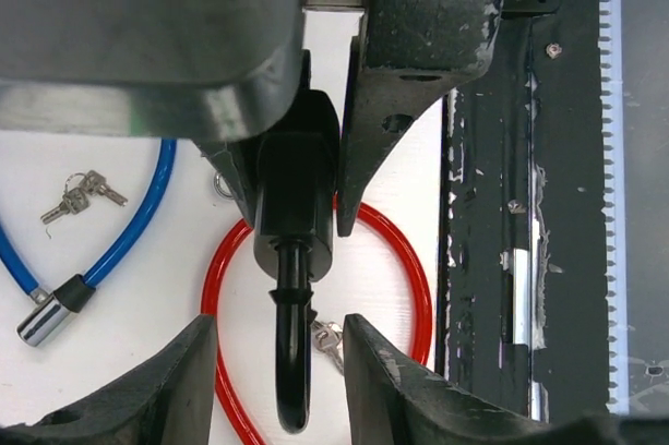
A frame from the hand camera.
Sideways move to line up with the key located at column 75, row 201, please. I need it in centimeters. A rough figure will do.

16 left

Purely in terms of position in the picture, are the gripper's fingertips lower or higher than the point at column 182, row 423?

higher

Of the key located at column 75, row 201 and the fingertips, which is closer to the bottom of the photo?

the fingertips

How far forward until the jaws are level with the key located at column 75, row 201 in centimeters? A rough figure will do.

20

